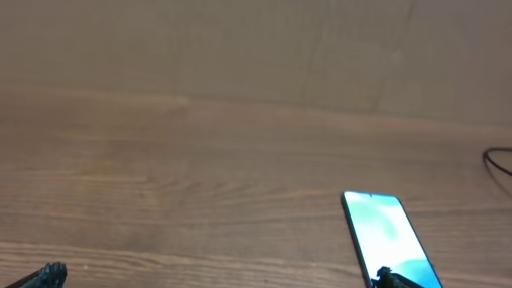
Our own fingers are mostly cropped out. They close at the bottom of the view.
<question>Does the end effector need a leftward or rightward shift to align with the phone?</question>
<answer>Right</answer>
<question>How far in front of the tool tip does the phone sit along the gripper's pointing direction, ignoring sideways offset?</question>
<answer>219 mm</answer>
